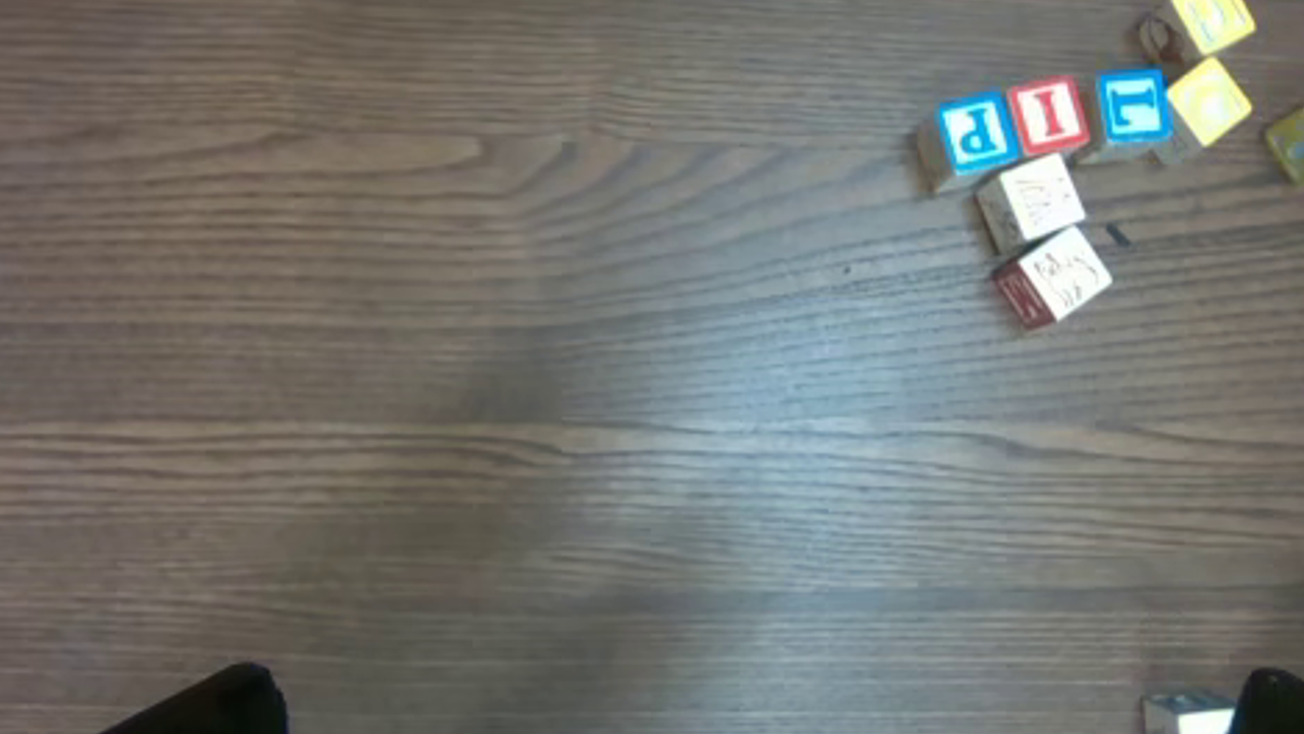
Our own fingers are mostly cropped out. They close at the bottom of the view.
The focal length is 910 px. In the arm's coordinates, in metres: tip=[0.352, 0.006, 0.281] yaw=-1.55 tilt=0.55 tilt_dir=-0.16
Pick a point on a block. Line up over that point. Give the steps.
Block: at (1057, 273)
Spot straight below the gripper: (664, 538)
Offset right in the image ≈ 0.160 m
Offset up in the image ≈ 0.111 m
Image right, in the arm's axes = (cos(yaw), sin(yaw)) = (cos(-1.55), sin(-1.55)) = (0.021, -1.000)
Image up, in the arm's axes = (-sin(yaw), cos(yaw)) = (1.000, 0.021)
Move = offset right · image right + offset up · image up = 0.160 · (0.021, -1.000) + 0.111 · (1.000, 0.021) = (0.114, -0.158) m
Target = tip + move = (0.352, 0.006) + (0.114, -0.158) = (0.466, -0.152) m
Length of the move = √(0.114² + (-0.158)²) = 0.195 m
Lined up before the move (within 0.02 m)? 0.195 ≥ 0.02, so no
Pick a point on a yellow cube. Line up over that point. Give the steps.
Yellow cube: at (1199, 23)
Spot straight below the gripper: (664, 538)
Offset right in the image ≈ 0.228 m
Offset up in the image ≈ 0.223 m
Image right, in the arm's axes = (cos(yaw), sin(yaw)) = (cos(-1.55), sin(-1.55)) = (0.021, -1.000)
Image up, in the arm's axes = (-sin(yaw), cos(yaw)) = (1.000, 0.021)
Move = offset right · image right + offset up · image up = 0.228 · (0.021, -1.000) + 0.223 · (1.000, 0.021) = (0.228, -0.223) m
Target = tip + move = (0.352, 0.006) + (0.228, -0.223) = (0.580, -0.217) m
Length of the move = √(0.228² + (-0.223)²) = 0.319 m
Lined up before the move (within 0.02 m)? 0.319 ≥ 0.02, so no
